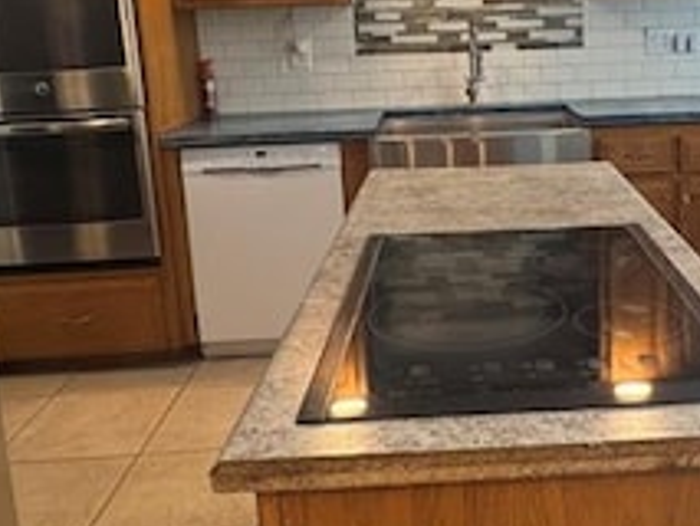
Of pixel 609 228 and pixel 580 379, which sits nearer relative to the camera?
pixel 580 379

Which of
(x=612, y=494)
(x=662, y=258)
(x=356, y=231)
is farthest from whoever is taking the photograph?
(x=356, y=231)

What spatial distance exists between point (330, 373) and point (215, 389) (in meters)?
2.39

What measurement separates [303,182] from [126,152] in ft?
2.17

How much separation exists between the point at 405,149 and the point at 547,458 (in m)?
2.52

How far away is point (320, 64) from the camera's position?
13.1ft

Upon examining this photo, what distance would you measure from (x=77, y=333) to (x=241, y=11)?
58.4 inches

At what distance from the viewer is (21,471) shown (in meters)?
3.11

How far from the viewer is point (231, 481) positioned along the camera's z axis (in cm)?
103

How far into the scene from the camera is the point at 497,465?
102 centimetres

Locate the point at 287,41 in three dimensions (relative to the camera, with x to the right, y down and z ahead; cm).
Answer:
(-25, -99, 399)

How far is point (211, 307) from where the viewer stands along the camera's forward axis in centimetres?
375

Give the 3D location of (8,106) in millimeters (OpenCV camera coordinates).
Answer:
(-1195, -585, 3465)

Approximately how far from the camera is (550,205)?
6.82 feet

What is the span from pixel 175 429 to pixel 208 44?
170 cm

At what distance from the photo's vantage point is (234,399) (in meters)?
3.46

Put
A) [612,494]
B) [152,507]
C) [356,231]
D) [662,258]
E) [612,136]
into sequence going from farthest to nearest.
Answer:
[612,136] > [152,507] > [356,231] > [662,258] > [612,494]

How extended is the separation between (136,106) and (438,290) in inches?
87.0

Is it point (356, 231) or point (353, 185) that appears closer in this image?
point (356, 231)

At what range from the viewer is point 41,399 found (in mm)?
3638

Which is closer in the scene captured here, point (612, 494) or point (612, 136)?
point (612, 494)

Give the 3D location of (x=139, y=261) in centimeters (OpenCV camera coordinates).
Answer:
(-77, -3, 369)

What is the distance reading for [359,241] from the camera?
189 centimetres
